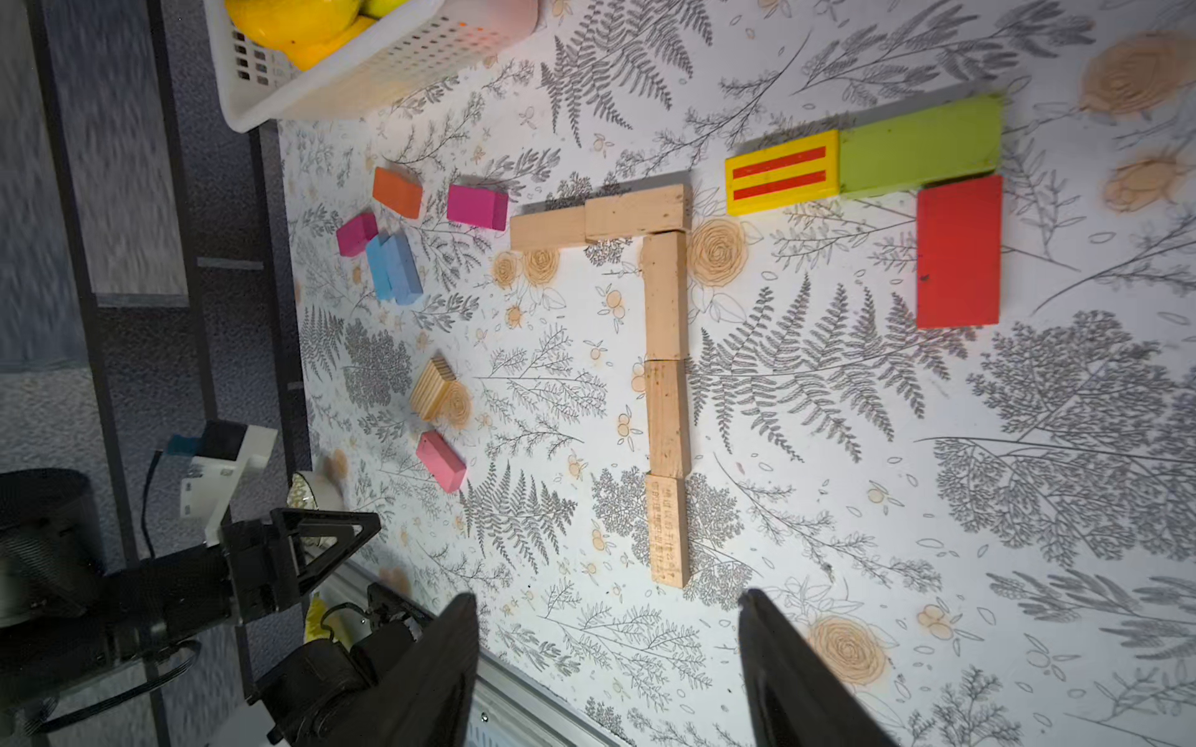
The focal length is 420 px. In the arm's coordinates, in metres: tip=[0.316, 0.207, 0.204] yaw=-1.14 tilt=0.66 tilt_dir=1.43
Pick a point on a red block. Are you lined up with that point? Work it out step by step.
Red block: at (957, 208)
Where the gripper would land if lowered vertically: (781, 432)
Error right in the picture ≈ 0.071 m
Error up in the picture ≈ 0.111 m
Picture right, in the arm's axes = (cos(yaw), sin(yaw)) = (cos(-1.14), sin(-1.14)) = (0.418, -0.909)
Picture up, in the arm's axes = (-sin(yaw), cos(yaw)) = (0.909, 0.418)
Move = error right * picture right + error up * picture up = 0.071 * (0.418, -0.909) + 0.111 * (0.909, 0.418) = (0.131, -0.018) m
New position = tip + move = (0.316, 0.207) + (0.131, -0.018) = (0.447, 0.189) m
Length of the move = sqrt(0.131^2 + (-0.018)^2) = 0.132 m
Lined up (within 0.02 m)? 0.132 >= 0.02, so no
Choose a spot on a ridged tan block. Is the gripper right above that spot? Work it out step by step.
Ridged tan block: at (430, 390)
Where the gripper would land if lowered vertically: (781, 432)
Error right in the picture ≈ -0.330 m
Error up in the picture ≈ -0.005 m (measured in the arm's xy plane; from this camera angle, the point appears above the landing spot)
Picture right, in the arm's axes = (cos(yaw), sin(yaw)) = (cos(-1.14), sin(-1.14)) = (0.418, -0.909)
Picture up, in the arm's axes = (-sin(yaw), cos(yaw)) = (0.909, 0.418)
Move = error right * picture right + error up * picture up = -0.330 * (0.418, -0.909) + (-0.005) * (0.909, 0.418) = (-0.142, 0.298) m
New position = tip + move = (0.316, 0.207) + (-0.142, 0.298) = (0.174, 0.505) m
Length of the move = sqrt((-0.142)^2 + 0.298^2) = 0.330 m
Lined up (within 0.02 m)? 0.330 >= 0.02, so no
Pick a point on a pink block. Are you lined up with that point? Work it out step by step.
Pink block: at (475, 206)
Where the gripper would land if lowered vertically: (781, 432)
Error right in the picture ≈ -0.249 m
Error up in the picture ≈ 0.152 m
Picture right, in the arm's axes = (cos(yaw), sin(yaw)) = (cos(-1.14), sin(-1.14)) = (0.418, -0.909)
Picture up, in the arm's axes = (-sin(yaw), cos(yaw)) = (0.909, 0.418)
Move = error right * picture right + error up * picture up = -0.249 * (0.418, -0.909) + 0.152 * (0.909, 0.418) = (0.034, 0.290) m
New position = tip + move = (0.316, 0.207) + (0.034, 0.290) = (0.350, 0.497) m
Length of the move = sqrt(0.034^2 + 0.290^2) = 0.292 m
Lined up (within 0.02 m)? 0.292 >= 0.02, so no
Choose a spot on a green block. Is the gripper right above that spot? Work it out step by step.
Green block: at (940, 144)
Where the gripper would land if lowered vertically: (781, 432)
Error right in the picture ≈ 0.063 m
Error up in the picture ≈ 0.138 m
Picture right, in the arm's axes = (cos(yaw), sin(yaw)) = (cos(-1.14), sin(-1.14)) = (0.418, -0.909)
Picture up, in the arm's axes = (-sin(yaw), cos(yaw)) = (0.909, 0.418)
Move = error right * picture right + error up * picture up = 0.063 * (0.418, -0.909) + 0.138 * (0.909, 0.418) = (0.152, 0.000) m
New position = tip + move = (0.316, 0.207) + (0.152, 0.000) = (0.468, 0.207) m
Length of the move = sqrt(0.152^2 + 0.000^2) = 0.152 m
Lined up (within 0.02 m)? 0.152 >= 0.02, so no
